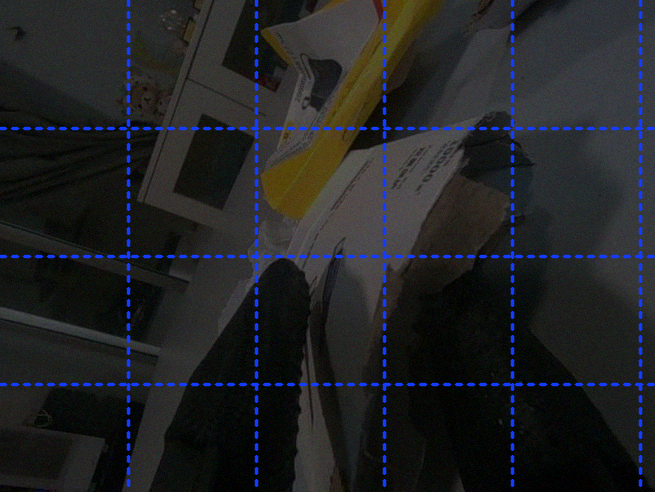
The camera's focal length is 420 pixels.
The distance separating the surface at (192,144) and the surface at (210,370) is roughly 1.066m.
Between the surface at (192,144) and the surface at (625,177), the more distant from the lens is the surface at (192,144).
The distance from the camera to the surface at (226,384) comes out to 0.063m.
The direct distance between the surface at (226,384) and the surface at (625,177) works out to 0.085m.
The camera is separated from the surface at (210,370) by 0.067m.
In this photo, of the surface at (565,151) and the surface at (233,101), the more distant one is the surface at (233,101).
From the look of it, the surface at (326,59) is 0.236m from the camera.
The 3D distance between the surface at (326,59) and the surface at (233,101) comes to 0.838m.
